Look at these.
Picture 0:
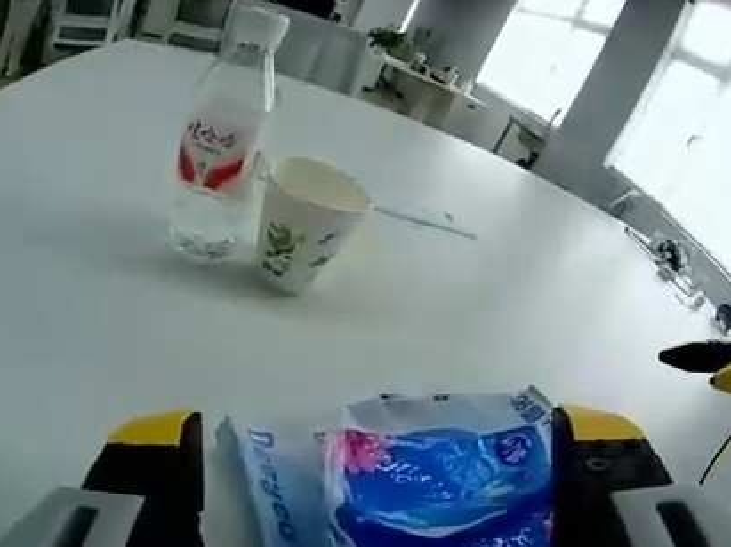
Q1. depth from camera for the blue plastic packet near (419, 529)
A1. 11.4 cm.

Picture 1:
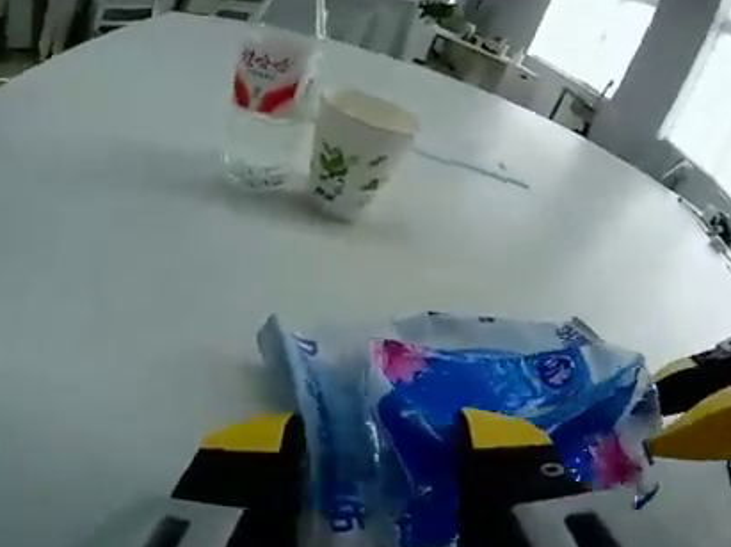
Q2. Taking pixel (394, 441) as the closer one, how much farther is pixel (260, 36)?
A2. 7.3 cm.

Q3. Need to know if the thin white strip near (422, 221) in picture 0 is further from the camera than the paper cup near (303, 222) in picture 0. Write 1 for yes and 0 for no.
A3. 1

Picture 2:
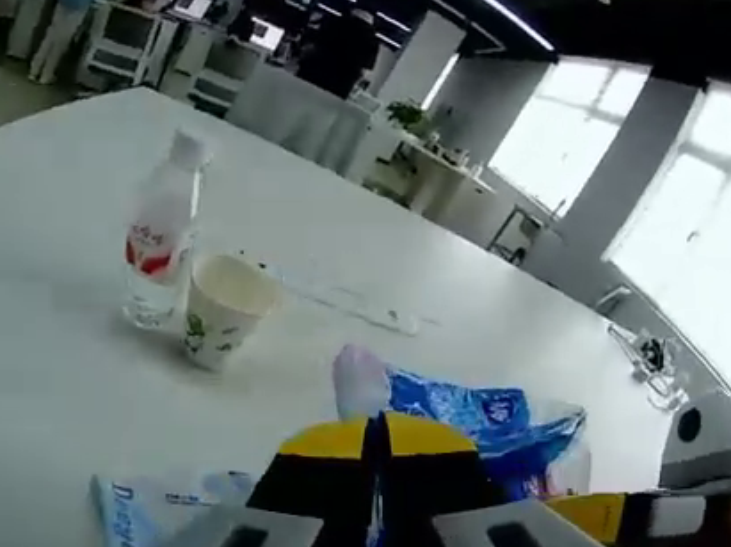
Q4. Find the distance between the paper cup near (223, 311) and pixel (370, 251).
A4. 45.0 cm.

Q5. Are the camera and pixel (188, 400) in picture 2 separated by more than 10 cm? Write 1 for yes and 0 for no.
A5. 1

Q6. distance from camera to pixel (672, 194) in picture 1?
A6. 110.1 cm.

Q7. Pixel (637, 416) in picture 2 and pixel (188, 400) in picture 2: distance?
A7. 94.2 cm.

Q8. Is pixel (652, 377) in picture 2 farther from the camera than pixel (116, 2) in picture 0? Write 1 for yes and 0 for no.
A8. 0

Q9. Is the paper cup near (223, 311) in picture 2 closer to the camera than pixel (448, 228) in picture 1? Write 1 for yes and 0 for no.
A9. 1

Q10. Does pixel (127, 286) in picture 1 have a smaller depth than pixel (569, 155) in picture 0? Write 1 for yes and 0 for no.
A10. 1

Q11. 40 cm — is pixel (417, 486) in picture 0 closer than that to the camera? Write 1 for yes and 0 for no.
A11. 1

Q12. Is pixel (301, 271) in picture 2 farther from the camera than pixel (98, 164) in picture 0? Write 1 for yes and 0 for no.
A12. 1

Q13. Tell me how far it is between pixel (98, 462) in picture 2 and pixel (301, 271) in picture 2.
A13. 37.3 cm.

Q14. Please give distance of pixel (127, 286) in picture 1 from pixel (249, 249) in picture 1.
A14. 8.0 cm.

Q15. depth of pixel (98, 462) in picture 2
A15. 17.7 cm.

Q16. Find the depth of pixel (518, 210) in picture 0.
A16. 69.6 cm.

